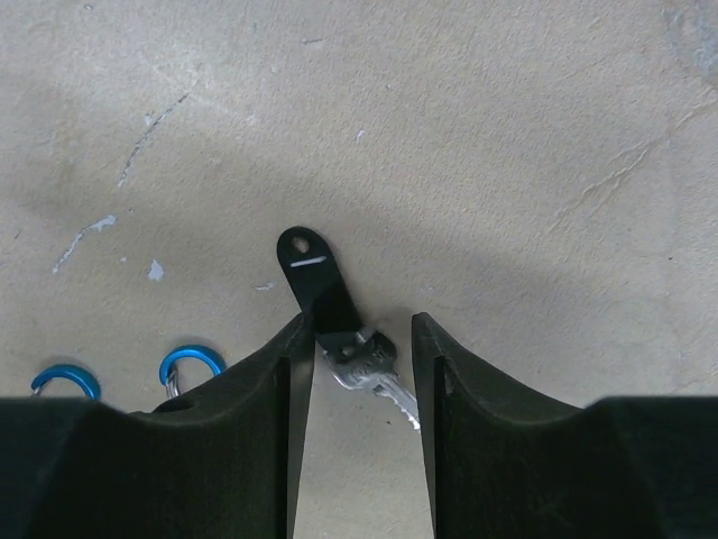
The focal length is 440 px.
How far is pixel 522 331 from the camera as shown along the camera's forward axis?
0.158 meters

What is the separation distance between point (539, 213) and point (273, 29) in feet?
0.325

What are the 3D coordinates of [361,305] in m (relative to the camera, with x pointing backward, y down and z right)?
(-0.153, 0.011, -0.002)

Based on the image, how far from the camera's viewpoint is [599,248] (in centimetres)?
14.9

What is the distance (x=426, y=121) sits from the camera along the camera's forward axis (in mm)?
134

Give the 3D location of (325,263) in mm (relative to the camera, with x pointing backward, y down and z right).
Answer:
(-145, -4, -13)

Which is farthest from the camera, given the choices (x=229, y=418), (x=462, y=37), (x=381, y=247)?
(x=381, y=247)

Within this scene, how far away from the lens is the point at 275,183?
0.139 meters

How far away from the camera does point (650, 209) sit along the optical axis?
145mm

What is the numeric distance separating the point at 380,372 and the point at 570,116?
4.09 inches

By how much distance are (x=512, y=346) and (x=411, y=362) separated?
3.7 cm

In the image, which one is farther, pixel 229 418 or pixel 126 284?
pixel 126 284

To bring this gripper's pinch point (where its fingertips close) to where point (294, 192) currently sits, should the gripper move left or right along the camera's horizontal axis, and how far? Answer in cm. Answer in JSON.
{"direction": "left", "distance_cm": 2.2}

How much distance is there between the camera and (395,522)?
0.611ft

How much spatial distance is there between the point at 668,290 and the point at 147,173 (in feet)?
0.591

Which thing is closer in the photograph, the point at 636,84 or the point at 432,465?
the point at 432,465

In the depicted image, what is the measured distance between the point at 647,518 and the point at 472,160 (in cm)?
12.1

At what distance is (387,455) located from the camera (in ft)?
0.573

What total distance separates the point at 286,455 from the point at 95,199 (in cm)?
10.4

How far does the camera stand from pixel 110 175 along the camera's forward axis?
0.137 meters

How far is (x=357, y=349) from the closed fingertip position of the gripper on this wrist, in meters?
0.011

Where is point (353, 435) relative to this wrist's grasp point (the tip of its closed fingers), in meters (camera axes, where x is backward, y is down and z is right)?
(-0.021, 0.046, -0.004)

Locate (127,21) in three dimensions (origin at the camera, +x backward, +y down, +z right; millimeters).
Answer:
(-123, -72, -68)

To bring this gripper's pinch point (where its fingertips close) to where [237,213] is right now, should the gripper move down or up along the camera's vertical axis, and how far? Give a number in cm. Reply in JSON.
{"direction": "up", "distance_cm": 3.6}

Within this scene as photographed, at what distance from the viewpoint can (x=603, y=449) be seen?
36 mm

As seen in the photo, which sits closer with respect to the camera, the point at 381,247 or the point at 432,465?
the point at 432,465

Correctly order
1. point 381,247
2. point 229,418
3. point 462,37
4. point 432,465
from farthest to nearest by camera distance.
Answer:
point 381,247 → point 462,37 → point 432,465 → point 229,418
